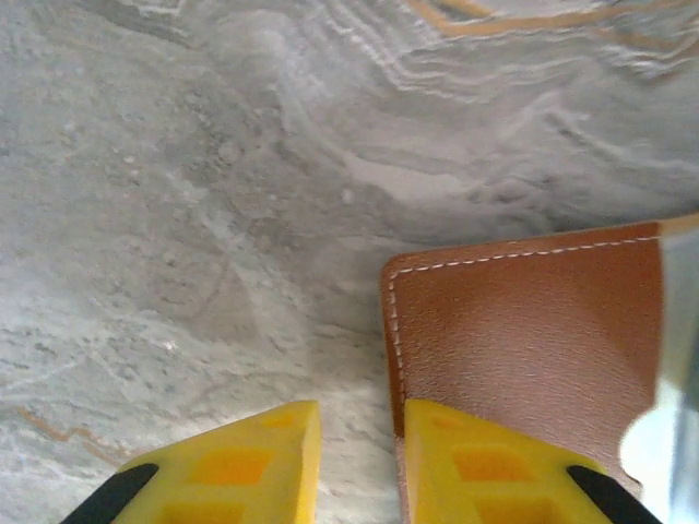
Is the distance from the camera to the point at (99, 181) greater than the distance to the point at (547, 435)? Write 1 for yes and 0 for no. 0
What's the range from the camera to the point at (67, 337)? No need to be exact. 3 in
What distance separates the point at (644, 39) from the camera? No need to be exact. 3 in
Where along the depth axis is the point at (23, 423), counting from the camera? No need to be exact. 4 in
